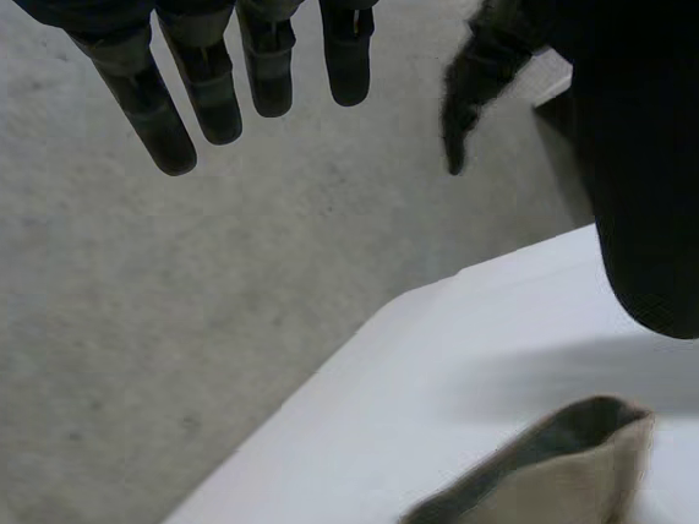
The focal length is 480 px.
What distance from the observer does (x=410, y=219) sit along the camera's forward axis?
3.440 ft

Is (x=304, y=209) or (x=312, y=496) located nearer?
(x=312, y=496)

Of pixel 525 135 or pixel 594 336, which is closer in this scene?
pixel 594 336

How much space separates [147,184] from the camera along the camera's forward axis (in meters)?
0.712

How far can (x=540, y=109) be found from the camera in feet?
5.246

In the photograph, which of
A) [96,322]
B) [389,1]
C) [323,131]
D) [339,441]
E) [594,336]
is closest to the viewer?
[594,336]

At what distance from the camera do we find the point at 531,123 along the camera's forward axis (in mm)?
1538

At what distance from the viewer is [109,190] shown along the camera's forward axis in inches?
26.65

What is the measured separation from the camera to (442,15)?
1.363 metres

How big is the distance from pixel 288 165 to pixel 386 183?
0.790 ft

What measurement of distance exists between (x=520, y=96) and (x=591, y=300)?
1.270 meters

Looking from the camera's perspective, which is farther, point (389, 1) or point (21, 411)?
point (389, 1)

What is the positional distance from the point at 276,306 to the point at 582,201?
126.0cm

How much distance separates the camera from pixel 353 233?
933mm

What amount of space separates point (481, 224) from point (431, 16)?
1.972ft

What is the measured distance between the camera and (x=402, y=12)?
4.078 feet

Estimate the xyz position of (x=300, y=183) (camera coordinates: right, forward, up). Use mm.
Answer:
(-89, 889, 144)

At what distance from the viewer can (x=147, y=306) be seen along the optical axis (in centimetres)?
66.3

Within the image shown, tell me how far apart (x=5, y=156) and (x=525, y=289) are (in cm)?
66.3

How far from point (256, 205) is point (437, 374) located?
455mm

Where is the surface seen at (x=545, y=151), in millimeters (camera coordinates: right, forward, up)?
(632, 1542, 357)

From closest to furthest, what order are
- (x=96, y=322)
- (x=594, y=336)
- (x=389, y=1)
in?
(x=594, y=336) → (x=96, y=322) → (x=389, y=1)

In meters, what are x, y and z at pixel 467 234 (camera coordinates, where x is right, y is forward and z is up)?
(0.284, 1.158, 0.066)
